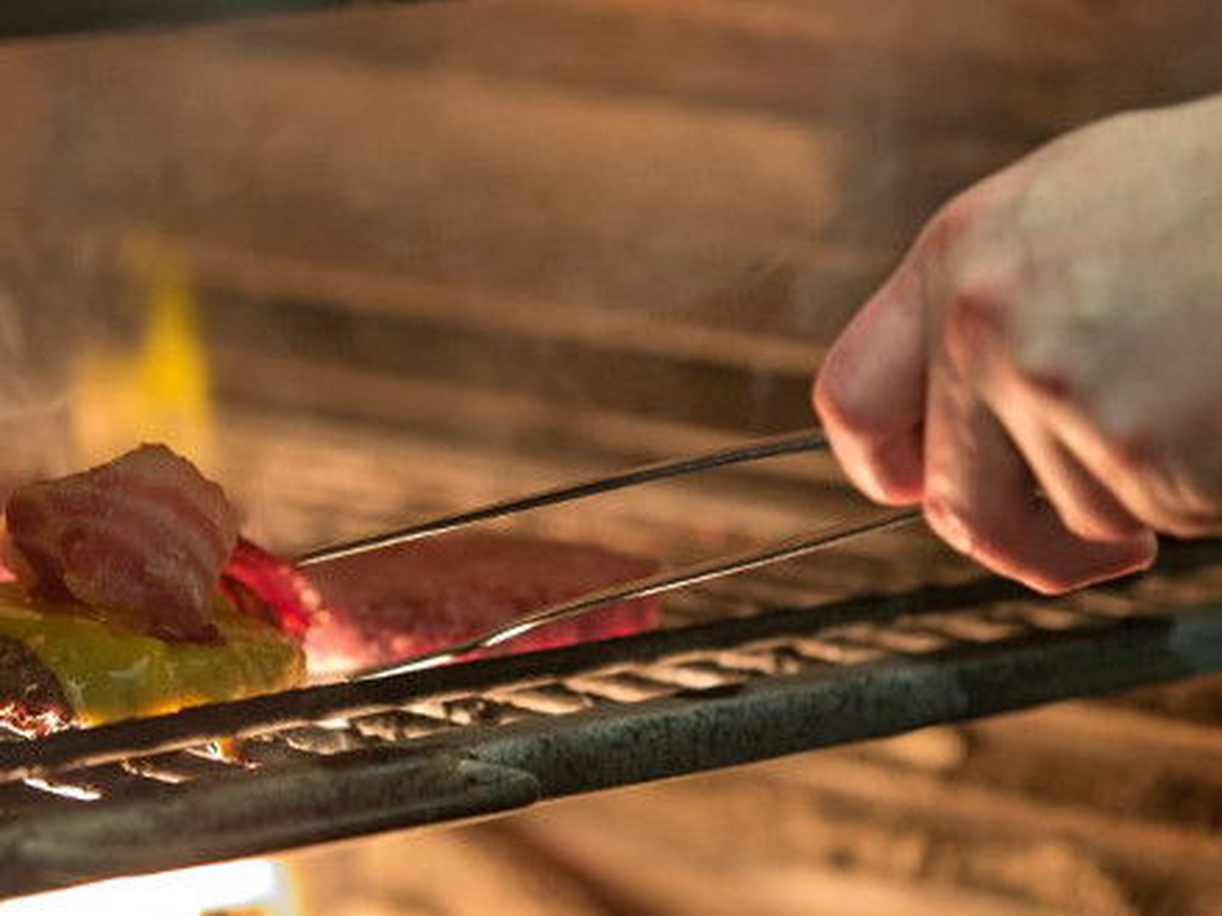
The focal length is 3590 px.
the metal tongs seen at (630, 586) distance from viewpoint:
946 mm
